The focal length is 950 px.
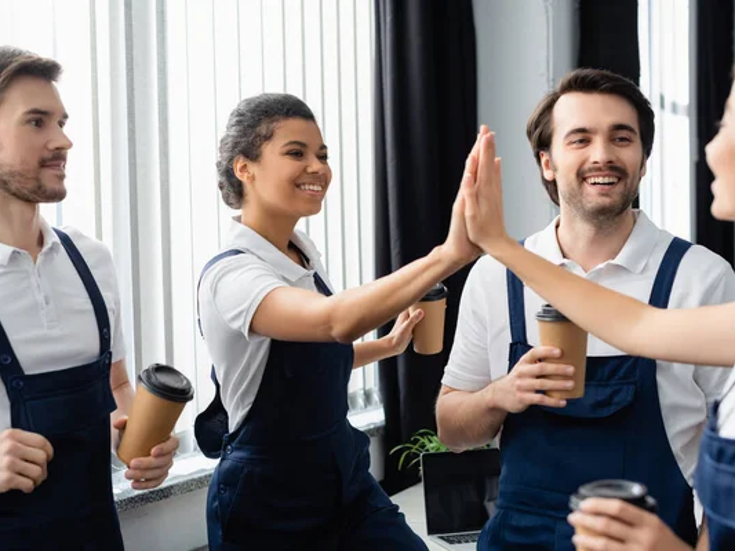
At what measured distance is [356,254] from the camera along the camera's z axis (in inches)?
146

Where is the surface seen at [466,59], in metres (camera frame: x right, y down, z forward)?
(0.41, -0.89, 3.90)

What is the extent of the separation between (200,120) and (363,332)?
4.62ft

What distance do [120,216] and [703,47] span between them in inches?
105

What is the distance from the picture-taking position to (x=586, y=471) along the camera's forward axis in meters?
1.82

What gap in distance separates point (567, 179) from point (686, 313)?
661 mm

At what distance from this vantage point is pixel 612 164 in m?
1.99

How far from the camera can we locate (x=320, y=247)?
352 cm

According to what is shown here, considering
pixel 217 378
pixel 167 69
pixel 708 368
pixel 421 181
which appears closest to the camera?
pixel 708 368

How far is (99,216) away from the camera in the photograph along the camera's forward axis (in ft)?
8.68

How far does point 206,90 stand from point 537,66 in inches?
57.6

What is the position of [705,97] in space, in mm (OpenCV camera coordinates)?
(1448, -765, 4077)

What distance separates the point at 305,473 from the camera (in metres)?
2.03

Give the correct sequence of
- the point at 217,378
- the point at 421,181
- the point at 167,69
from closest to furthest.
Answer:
1. the point at 217,378
2. the point at 167,69
3. the point at 421,181

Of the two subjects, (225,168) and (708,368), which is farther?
(225,168)

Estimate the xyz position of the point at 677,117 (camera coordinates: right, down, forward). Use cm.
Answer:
(147, -75, 449)

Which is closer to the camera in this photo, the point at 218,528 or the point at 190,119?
the point at 218,528

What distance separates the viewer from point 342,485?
2.07 metres

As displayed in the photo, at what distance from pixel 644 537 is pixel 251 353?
1.05m

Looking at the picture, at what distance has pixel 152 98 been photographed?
9.13 ft

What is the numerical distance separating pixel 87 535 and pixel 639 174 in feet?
4.44

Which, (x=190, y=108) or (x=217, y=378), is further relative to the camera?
(x=190, y=108)

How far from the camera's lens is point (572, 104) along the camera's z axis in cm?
208
